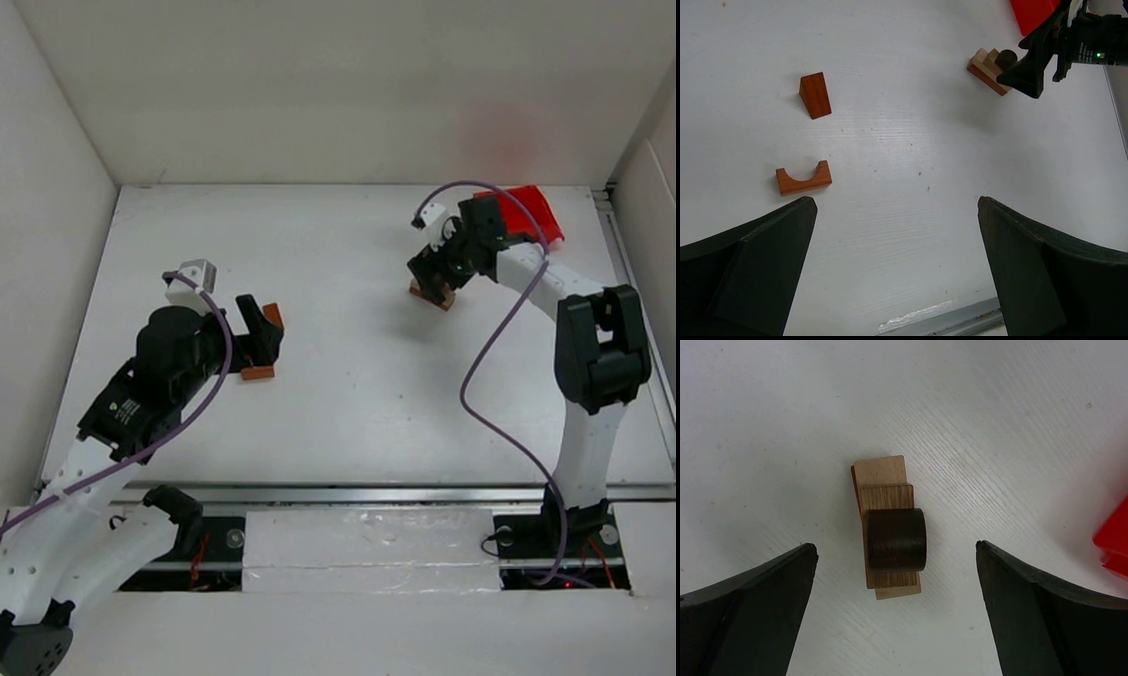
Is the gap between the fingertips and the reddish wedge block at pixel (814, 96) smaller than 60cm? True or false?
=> True.
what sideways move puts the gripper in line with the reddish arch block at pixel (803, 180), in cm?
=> Estimate: 12.4cm left.
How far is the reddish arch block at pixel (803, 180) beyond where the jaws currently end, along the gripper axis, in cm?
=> Looks like 12.9cm.
